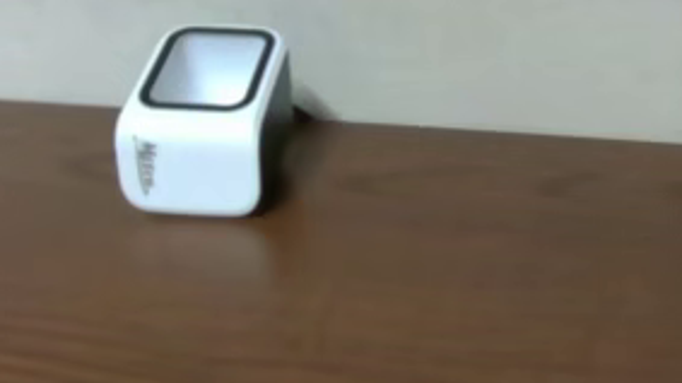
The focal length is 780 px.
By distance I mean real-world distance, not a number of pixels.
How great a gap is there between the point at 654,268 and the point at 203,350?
250 millimetres

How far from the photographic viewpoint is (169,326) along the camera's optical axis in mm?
412

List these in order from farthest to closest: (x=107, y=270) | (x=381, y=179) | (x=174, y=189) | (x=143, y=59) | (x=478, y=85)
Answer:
(x=143, y=59)
(x=478, y=85)
(x=381, y=179)
(x=174, y=189)
(x=107, y=270)

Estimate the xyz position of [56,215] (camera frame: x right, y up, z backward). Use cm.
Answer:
(-17.2, -1.6, -52.5)

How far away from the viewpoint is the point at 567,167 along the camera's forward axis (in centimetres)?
55.0

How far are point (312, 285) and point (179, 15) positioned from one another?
11.46 inches

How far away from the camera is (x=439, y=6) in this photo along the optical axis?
0.58m

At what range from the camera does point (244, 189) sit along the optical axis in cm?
49.3

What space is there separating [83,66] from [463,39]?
30.8 cm

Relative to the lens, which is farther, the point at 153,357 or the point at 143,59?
the point at 143,59

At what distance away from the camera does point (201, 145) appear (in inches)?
19.14

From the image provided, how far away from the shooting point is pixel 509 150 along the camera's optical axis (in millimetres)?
580

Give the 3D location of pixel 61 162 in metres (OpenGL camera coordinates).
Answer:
(-0.191, 0.019, -0.596)

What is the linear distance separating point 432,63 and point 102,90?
0.894 feet

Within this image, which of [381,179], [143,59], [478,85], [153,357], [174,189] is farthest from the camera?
[143,59]

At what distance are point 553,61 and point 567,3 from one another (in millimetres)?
44

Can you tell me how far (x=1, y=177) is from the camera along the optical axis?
22.84 inches

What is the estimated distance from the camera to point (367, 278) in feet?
1.44

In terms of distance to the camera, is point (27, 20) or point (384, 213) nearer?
point (384, 213)

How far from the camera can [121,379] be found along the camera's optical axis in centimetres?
37.8

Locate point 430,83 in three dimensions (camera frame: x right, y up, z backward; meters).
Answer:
(0.070, 0.083, -0.606)

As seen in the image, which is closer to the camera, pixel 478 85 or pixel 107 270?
pixel 107 270

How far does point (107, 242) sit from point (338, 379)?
0.639 ft
